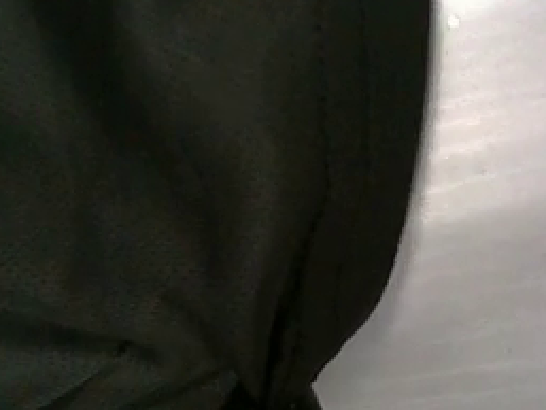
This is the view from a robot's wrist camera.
- the point at (124, 30) camera distance: 5 in
- d(the point at (173, 343), the point at (453, 377)): 2 in
- the point at (228, 323) / the point at (124, 30) distance: 2 in
